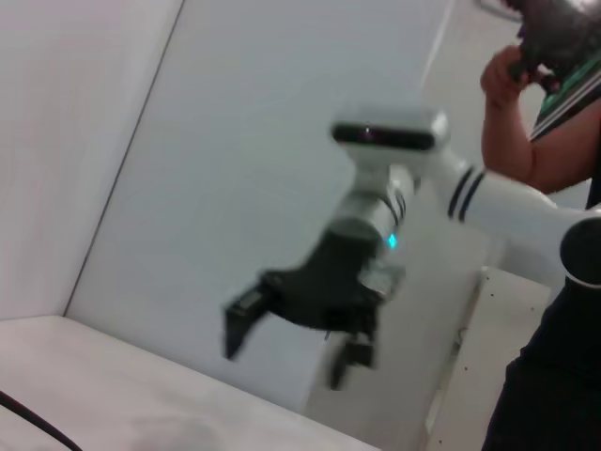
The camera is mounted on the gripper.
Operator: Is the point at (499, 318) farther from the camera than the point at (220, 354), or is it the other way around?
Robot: the point at (499, 318)
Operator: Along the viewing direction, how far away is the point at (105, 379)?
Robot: about 695 millimeters
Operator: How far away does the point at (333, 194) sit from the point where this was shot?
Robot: about 866 millimeters
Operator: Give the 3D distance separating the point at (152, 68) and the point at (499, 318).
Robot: about 1468 millimeters
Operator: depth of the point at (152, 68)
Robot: about 887 millimeters
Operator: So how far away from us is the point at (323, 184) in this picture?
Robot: about 868 millimeters
